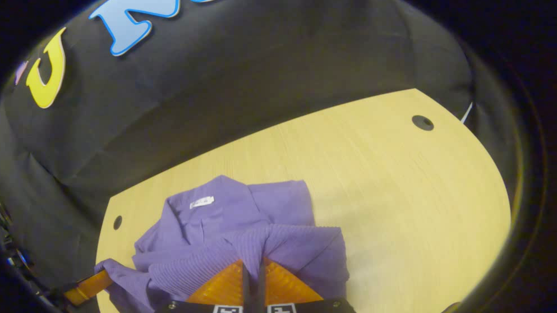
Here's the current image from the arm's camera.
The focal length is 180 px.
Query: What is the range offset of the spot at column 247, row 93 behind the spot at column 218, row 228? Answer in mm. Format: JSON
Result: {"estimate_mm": 80}
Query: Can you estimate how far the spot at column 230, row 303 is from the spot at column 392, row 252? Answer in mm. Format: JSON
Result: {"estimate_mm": 223}
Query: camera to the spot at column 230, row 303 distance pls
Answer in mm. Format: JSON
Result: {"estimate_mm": 62}
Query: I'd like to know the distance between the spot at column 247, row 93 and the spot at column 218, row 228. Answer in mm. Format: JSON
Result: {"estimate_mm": 296}
